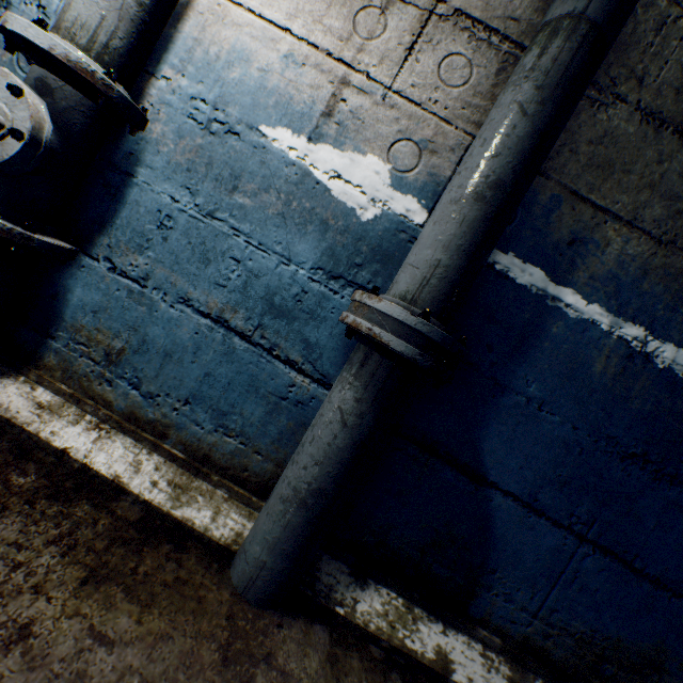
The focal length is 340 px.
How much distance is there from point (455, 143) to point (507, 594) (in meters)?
1.54

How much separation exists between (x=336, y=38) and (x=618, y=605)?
213cm

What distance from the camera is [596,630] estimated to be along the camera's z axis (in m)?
1.16

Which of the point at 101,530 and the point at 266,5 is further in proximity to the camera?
the point at 266,5

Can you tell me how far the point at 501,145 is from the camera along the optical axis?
0.95 meters

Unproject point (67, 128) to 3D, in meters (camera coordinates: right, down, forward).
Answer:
(-0.82, -0.64, 1.03)

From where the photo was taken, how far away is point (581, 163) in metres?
1.13

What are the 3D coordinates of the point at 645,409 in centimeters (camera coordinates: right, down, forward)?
(101, 23, 114)

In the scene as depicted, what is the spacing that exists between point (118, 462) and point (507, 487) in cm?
130

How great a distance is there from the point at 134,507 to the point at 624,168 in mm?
1940

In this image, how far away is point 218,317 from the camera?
3.86 ft

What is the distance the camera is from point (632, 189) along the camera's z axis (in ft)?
3.70

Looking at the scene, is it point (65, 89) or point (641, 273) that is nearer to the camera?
point (65, 89)

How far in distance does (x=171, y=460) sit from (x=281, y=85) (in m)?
1.33

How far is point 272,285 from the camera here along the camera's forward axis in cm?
117

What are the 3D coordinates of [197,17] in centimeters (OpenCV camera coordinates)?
(-49, -110, 116)

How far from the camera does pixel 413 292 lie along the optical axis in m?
0.97

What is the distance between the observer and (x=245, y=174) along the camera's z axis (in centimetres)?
116

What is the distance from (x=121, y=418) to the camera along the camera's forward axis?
3.90 feet

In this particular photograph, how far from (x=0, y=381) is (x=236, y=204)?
995 mm
